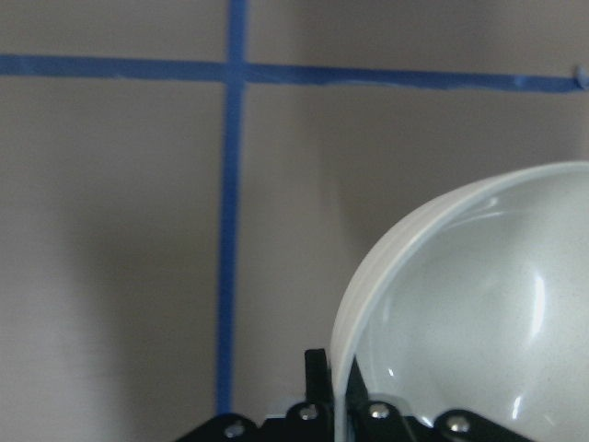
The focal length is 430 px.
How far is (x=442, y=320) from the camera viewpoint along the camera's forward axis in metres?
0.20

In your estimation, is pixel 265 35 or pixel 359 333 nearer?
pixel 359 333

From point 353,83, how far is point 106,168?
0.14 m

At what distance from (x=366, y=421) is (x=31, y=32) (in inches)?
8.86

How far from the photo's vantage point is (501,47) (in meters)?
0.25

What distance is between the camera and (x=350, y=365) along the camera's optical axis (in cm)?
13.7

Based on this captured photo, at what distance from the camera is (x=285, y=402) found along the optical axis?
27.7 cm

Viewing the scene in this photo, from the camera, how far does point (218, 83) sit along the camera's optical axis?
0.741ft

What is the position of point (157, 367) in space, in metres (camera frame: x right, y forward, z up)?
(-0.083, 0.255, -0.087)

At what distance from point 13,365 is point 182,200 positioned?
0.13 meters

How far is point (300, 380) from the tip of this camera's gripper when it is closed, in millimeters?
124

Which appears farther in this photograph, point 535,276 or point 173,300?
point 173,300

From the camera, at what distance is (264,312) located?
260 mm

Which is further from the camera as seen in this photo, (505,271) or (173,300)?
(173,300)

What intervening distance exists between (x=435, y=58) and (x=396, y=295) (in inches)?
5.55

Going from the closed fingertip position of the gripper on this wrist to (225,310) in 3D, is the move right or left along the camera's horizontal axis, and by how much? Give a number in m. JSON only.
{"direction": "left", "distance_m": 0.055}

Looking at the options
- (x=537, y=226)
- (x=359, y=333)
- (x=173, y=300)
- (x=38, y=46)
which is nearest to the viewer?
(x=359, y=333)

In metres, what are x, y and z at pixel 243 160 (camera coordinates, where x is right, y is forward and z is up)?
(-0.030, 0.238, 0.035)

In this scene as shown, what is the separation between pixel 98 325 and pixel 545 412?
0.23 metres

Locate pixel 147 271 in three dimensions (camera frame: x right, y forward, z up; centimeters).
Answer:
(-8.4, 24.1, -2.7)

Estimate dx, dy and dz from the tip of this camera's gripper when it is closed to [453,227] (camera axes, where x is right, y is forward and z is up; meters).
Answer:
(0.054, 0.022, 0.055)

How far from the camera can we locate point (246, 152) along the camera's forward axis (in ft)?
0.78

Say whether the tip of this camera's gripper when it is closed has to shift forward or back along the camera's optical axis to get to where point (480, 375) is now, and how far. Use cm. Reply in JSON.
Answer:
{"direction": "forward", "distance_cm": 4.3}

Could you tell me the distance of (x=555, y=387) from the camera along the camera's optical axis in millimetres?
194

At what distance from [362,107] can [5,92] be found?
18.3 cm

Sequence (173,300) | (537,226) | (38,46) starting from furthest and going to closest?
1. (173,300)
2. (38,46)
3. (537,226)

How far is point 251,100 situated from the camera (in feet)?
0.76
